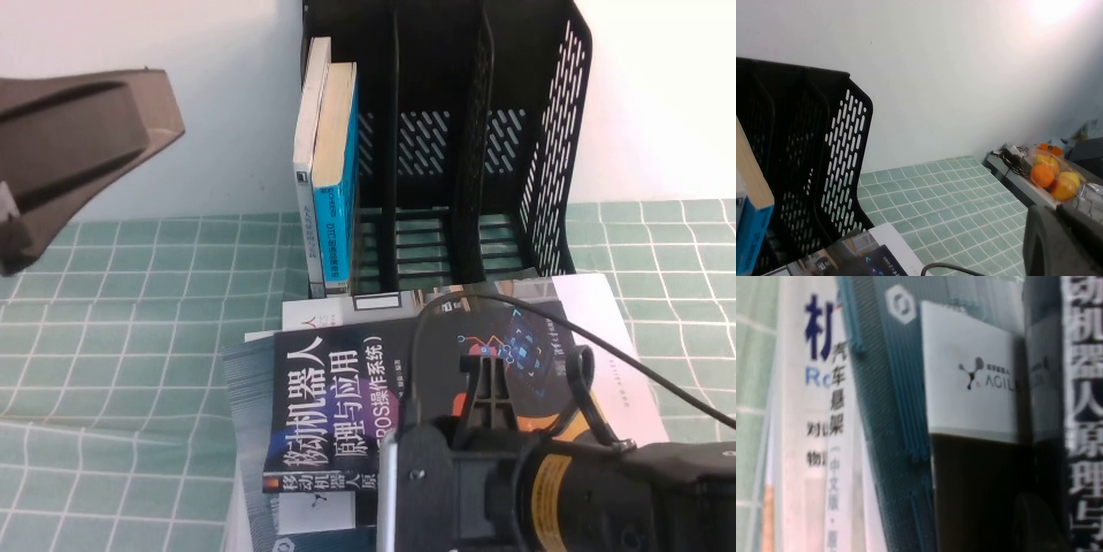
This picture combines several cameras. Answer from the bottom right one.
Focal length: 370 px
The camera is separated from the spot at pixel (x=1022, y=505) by 0.11 m.
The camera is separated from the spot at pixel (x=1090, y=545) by 0.08 m.
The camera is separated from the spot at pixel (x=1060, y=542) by 0.08 m.
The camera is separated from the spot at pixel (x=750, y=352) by 0.22 m.
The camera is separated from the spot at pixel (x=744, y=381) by 0.22 m.
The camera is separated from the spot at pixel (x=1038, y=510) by 0.10 m.
